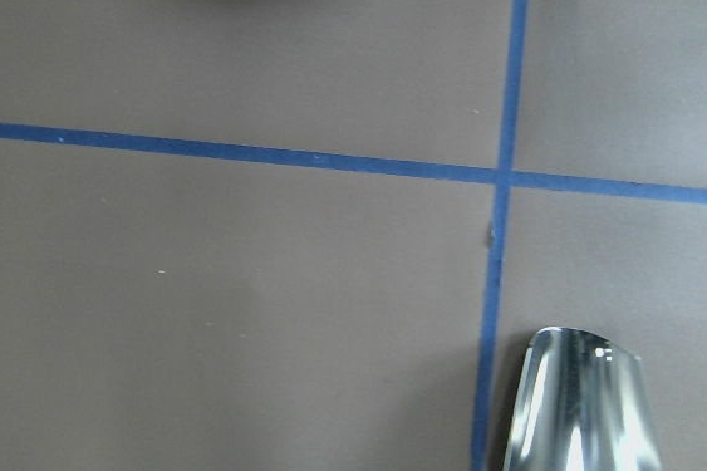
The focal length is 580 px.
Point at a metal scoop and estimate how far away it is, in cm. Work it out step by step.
Position in the image: (583, 469)
Opposite edges: (510, 433), (653, 433)
Size in the image = 653 - 510 = 143 px
Real size ≈ 9.1 cm
Depth = focal length * real size / size in the image = 580 * 9.1 / 143 = 36.9 cm
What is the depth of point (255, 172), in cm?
37.4
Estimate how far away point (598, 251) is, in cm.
37.8
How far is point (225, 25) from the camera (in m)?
0.376
